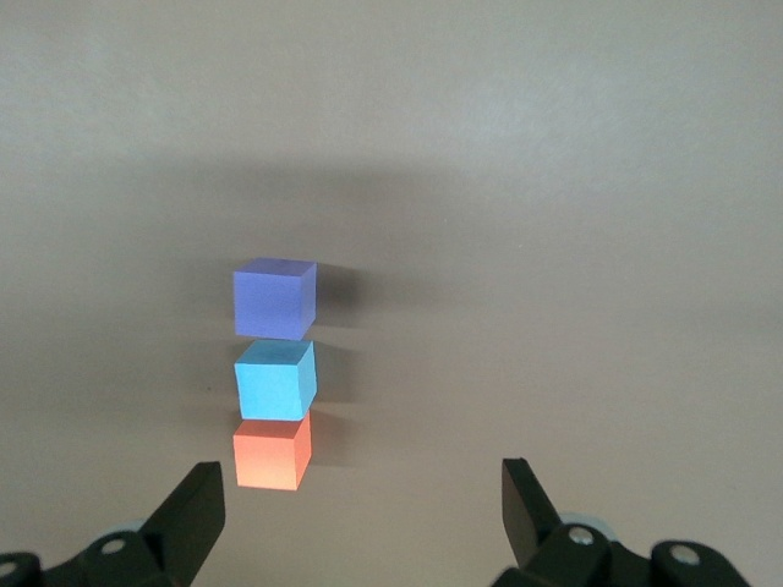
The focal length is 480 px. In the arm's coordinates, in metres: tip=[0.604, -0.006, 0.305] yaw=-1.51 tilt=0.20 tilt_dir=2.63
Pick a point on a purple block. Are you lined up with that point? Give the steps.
Purple block: pixel (273, 287)
Where the gripper would land: (415, 266)
Offset right in the picture ≈ -0.122 m
Offset up in the picture ≈ -0.007 m
Picture right, in the arm's axes = (cos(yaw), sin(yaw)) = (cos(-1.51), sin(-1.51)) = (0.061, -0.998)
Picture up, in the arm's axes = (-sin(yaw), cos(yaw)) = (0.998, 0.061)
Move = offset right × picture right + offset up × picture up = -0.122 × (0.061, -0.998) + (-0.007) × (0.998, 0.061) = (-0.014, 0.121) m
Target = tip + move = (0.604, -0.006) + (-0.014, 0.121) = (0.590, 0.115) m
Length of the move = √((-0.014)² + 0.121²) = 0.122 m
Lined up (within 0.02 m)? 0.122 ≥ 0.02, so no
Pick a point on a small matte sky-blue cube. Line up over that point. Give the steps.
Small matte sky-blue cube: pixel (275, 369)
Where the gripper would land: (415, 266)
Offset right in the picture ≈ -0.127 m
Offset up in the picture ≈ -0.087 m
Picture right, in the arm's axes = (cos(yaw), sin(yaw)) = (cos(-1.51), sin(-1.51)) = (0.061, -0.998)
Picture up, in the arm's axes = (-sin(yaw), cos(yaw)) = (0.998, 0.061)
Move = offset right × picture right + offset up × picture up = -0.127 × (0.061, -0.998) + (-0.087) × (0.998, 0.061) = (-0.095, 0.121) m
Target = tip + move = (0.604, -0.006) + (-0.095, 0.121) = (0.509, 0.115) m
Length of the move = √((-0.095)² + 0.121²) = 0.154 m
Lined up already (within 0.02 m)? 0.154 ≥ 0.02, so no
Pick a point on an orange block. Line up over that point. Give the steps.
Orange block: pixel (273, 451)
Where the gripper would land: (415, 266)
Offset right in the picture ≈ -0.137 m
Offset up in the picture ≈ -0.178 m
Picture right, in the arm's axes = (cos(yaw), sin(yaw)) = (cos(-1.51), sin(-1.51)) = (0.061, -0.998)
Picture up, in the arm's axes = (-sin(yaw), cos(yaw)) = (0.998, 0.061)
Move = offset right × picture right + offset up × picture up = -0.137 × (0.061, -0.998) + (-0.178) × (0.998, 0.061) = (-0.186, 0.126) m
Target = tip + move = (0.604, -0.006) + (-0.186, 0.126) = (0.418, 0.120) m
Length of the move = √((-0.186)² + 0.126²) = 0.225 m
Lined up already (within 0.02 m)? 0.225 ≥ 0.02, so no
